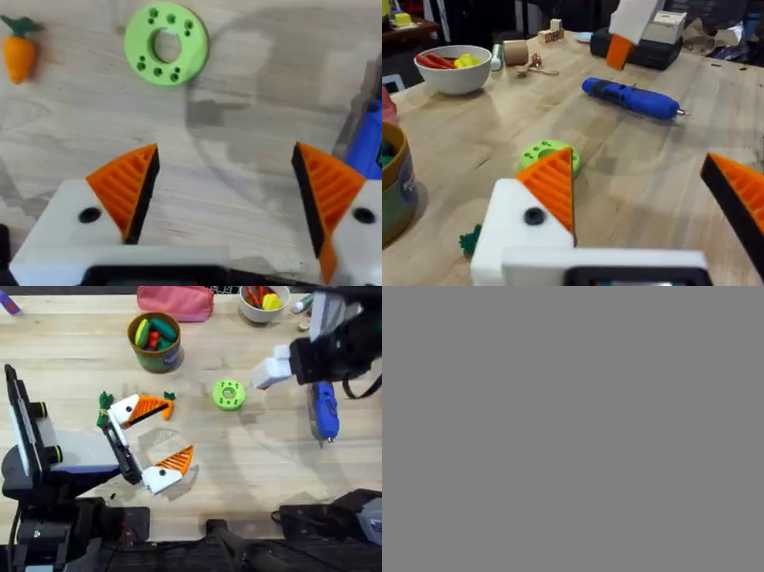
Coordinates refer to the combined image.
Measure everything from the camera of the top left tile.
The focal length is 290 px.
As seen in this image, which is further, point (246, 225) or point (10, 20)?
point (246, 225)

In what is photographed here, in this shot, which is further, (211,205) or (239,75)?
(211,205)

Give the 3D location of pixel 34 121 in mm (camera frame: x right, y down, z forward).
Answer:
(-196, -28, 386)

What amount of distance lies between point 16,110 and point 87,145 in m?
0.10

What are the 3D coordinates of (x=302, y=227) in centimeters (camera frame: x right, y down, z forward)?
(14.5, 11.1, 37.0)

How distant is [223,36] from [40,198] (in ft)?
1.07

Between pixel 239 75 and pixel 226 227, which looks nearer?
pixel 239 75

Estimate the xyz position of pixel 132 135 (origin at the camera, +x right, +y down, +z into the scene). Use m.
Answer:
(-0.072, -0.009, 0.370)

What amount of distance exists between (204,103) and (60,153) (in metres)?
0.20

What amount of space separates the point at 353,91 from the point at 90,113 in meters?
0.31

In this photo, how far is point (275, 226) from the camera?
37.6 cm

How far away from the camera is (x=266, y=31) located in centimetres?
30.7

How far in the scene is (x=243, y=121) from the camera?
34.0 cm

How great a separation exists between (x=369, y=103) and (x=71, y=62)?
338 mm

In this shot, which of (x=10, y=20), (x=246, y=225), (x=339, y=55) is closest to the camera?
(x=339, y=55)

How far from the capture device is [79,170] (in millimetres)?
398

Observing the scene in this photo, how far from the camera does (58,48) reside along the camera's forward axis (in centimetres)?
35.2

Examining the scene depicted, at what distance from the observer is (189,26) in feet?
1.00

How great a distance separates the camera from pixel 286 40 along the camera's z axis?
0.30 metres

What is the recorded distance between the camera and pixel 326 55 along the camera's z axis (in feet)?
0.99

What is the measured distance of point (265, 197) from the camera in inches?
14.38

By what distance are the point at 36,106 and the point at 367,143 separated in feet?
1.27

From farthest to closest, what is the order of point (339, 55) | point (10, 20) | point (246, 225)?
point (246, 225)
point (10, 20)
point (339, 55)
